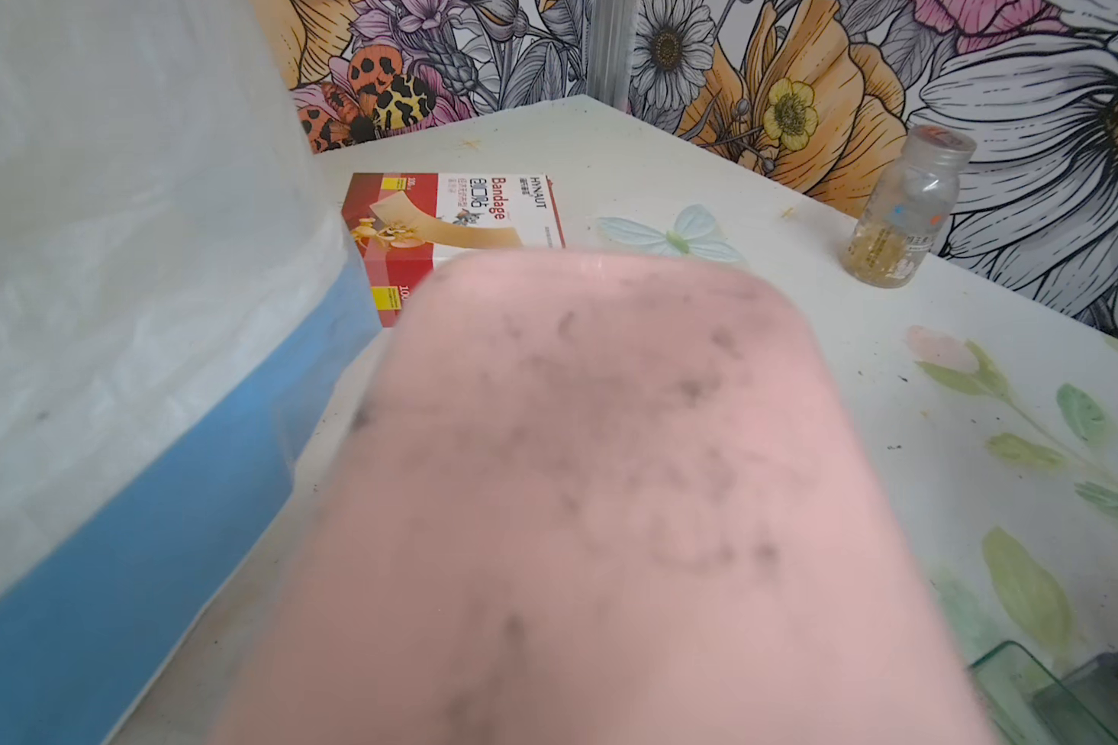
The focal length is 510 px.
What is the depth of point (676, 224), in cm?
42.9
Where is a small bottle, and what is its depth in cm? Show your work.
Pixel: (915, 194)
Opposite edges: (875, 188), (943, 223)
Apparent span = sqrt((943 - 875)^2 + (223 - 188)^2) = 76 px
True span ≈ 5.0 cm
Distance from the camera = focal length * true span / apparent span = 510 * 5.0 / 76 = 33.6 cm
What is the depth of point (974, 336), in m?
0.35
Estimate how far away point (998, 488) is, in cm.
26.5
